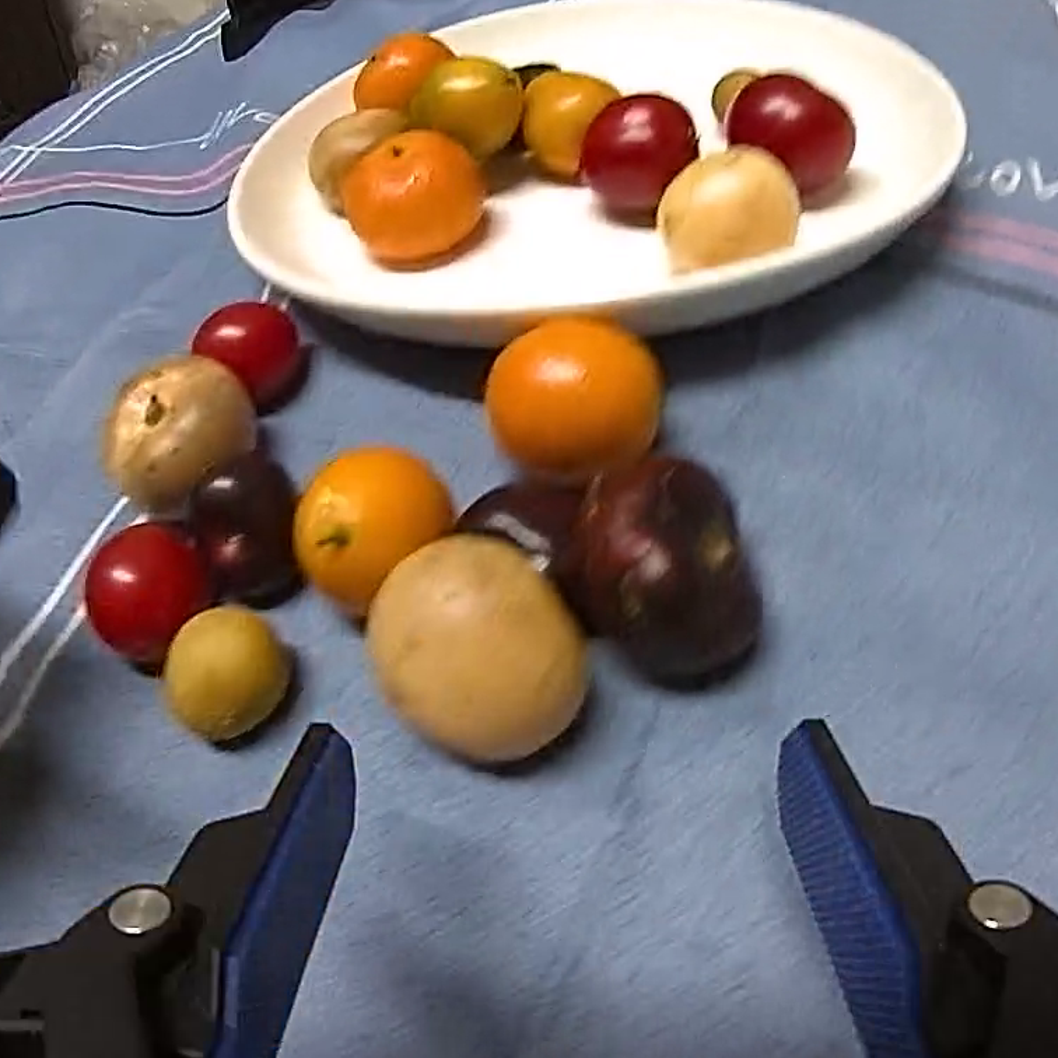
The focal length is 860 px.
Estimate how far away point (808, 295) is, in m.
0.231
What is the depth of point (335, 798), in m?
0.107
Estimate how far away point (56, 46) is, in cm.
121.4
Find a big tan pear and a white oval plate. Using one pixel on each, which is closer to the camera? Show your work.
Big tan pear: at (477, 648), depth ≈ 13.6 cm
White oval plate: at (879, 224), depth ≈ 19.7 cm
Comparison: 13.6 < 19.7
Closer: big tan pear
